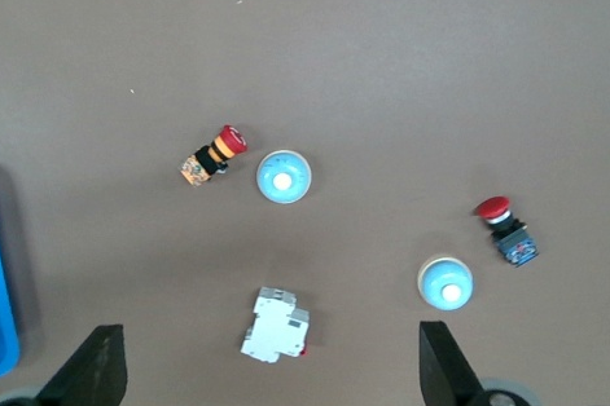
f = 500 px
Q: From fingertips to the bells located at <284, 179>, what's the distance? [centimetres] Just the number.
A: 40.4
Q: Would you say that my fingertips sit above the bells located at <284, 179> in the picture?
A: no
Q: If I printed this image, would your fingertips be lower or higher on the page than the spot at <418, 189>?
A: lower
